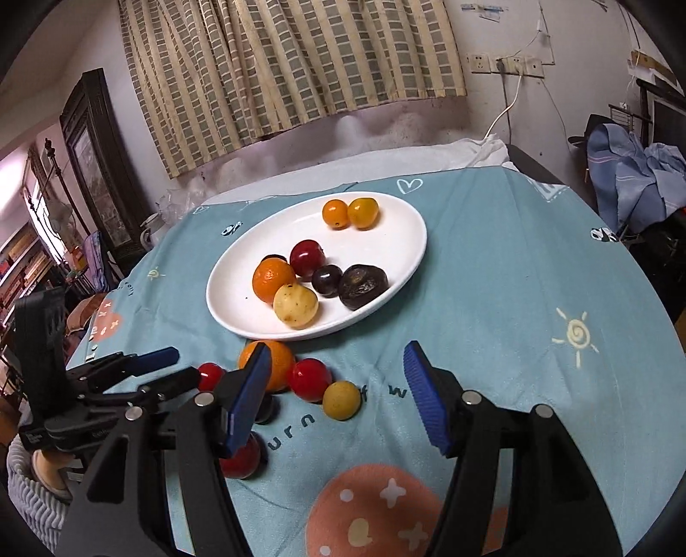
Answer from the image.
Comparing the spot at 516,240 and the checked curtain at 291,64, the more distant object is the checked curtain at 291,64.
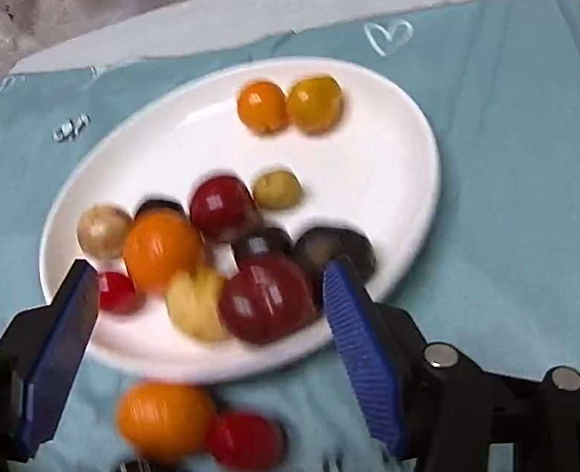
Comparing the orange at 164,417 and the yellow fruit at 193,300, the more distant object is the yellow fruit.
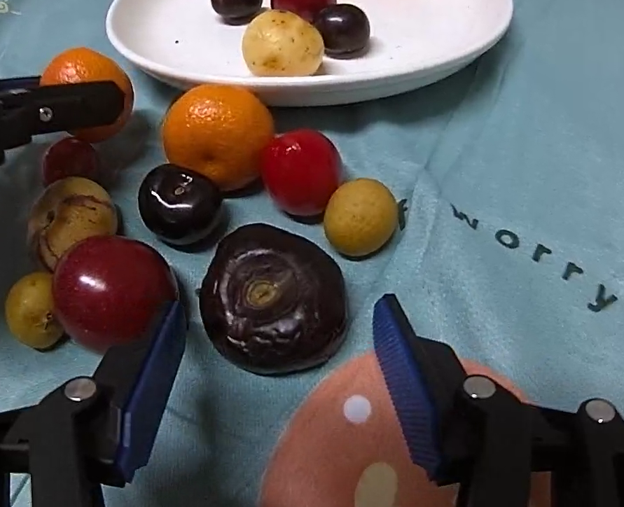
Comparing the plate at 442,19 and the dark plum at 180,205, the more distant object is the plate.
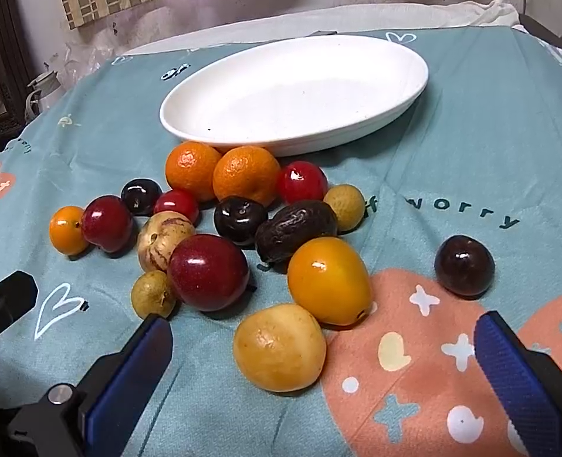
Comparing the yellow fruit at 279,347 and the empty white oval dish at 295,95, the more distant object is the empty white oval dish.
